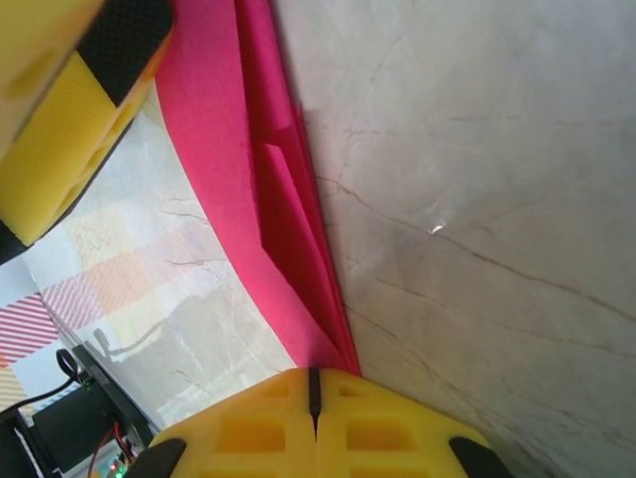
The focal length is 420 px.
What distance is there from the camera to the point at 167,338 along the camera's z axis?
0.181m

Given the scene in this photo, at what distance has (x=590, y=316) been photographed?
1.84 inches

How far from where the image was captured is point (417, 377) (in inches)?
2.85

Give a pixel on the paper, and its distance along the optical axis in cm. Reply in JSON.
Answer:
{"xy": [241, 191], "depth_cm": 8.3}

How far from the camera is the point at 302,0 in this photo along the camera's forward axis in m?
0.056

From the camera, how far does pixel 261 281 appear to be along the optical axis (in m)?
0.093

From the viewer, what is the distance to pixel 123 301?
0.707 ft

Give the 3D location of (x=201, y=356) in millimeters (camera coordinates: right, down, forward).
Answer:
(-44, 44, 156)

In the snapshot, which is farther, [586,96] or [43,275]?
[43,275]

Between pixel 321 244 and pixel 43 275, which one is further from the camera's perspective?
pixel 43 275

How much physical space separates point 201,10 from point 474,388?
0.076m

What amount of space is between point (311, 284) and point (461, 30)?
50mm

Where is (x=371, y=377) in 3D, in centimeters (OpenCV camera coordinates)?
(1.0, 2.7, 8.2)

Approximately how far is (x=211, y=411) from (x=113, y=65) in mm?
67

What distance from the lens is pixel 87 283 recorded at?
0.269m

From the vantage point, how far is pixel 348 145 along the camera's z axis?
6.2 cm

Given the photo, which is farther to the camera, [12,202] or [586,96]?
[12,202]

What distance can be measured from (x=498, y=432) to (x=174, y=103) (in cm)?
8.6
